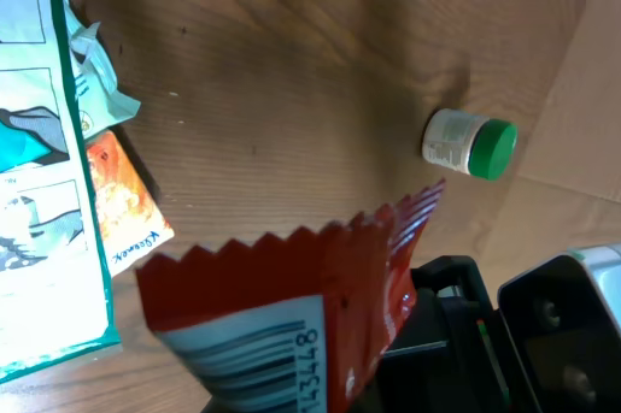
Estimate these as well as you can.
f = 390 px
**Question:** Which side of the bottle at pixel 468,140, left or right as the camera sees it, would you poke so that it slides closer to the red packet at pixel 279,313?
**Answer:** Right.

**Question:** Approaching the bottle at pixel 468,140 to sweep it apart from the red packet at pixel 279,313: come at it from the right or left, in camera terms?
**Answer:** Left.

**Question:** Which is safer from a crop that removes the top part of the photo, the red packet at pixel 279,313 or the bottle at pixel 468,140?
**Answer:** The red packet.

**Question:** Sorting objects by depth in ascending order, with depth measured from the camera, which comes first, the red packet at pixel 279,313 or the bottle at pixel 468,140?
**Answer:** The red packet.

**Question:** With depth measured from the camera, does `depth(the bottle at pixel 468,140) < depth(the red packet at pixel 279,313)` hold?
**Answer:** No.

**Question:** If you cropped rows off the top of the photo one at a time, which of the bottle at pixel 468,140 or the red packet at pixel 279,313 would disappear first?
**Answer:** The bottle.

